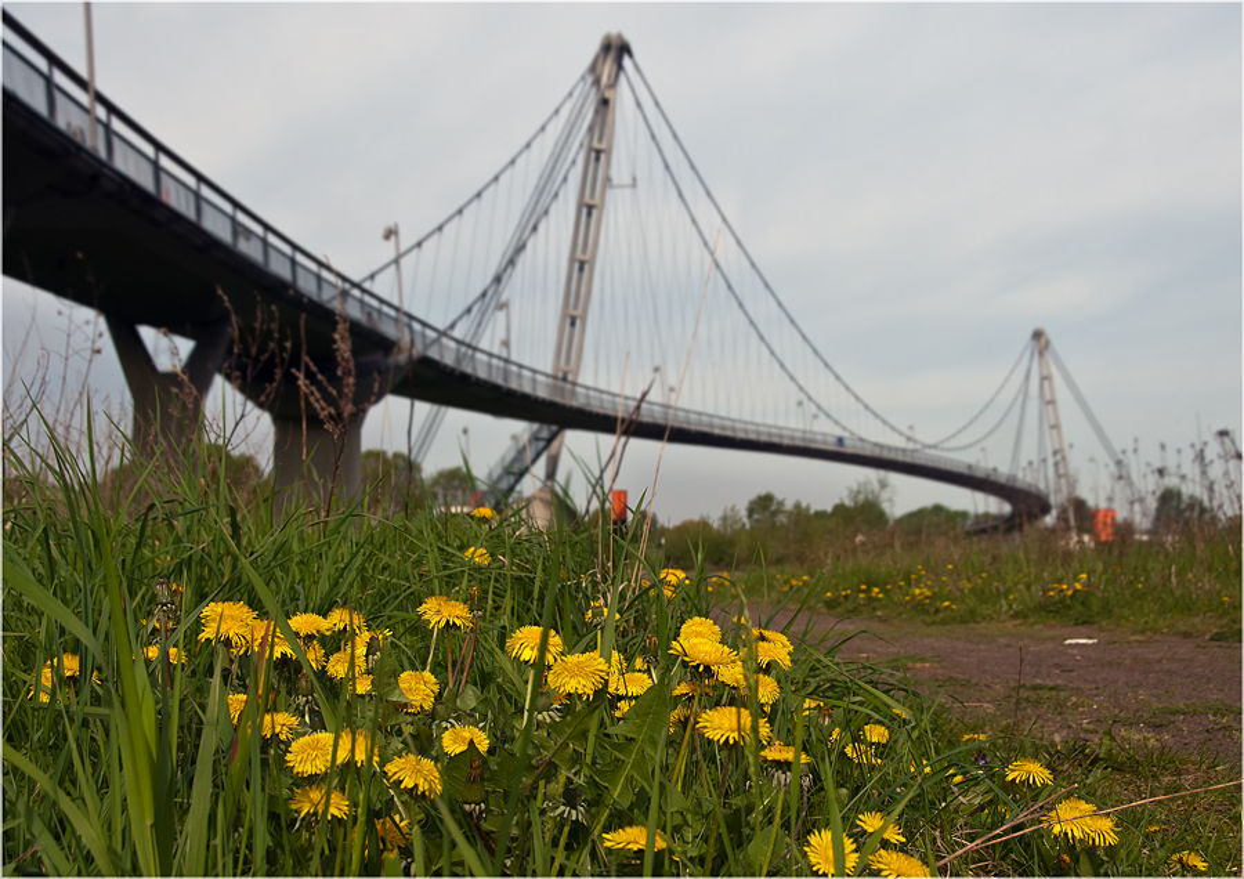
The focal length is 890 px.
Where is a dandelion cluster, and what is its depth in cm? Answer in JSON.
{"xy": [1080, 823], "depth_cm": 49.6}
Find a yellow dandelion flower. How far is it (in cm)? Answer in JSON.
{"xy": [730, 724], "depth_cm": 47.0}
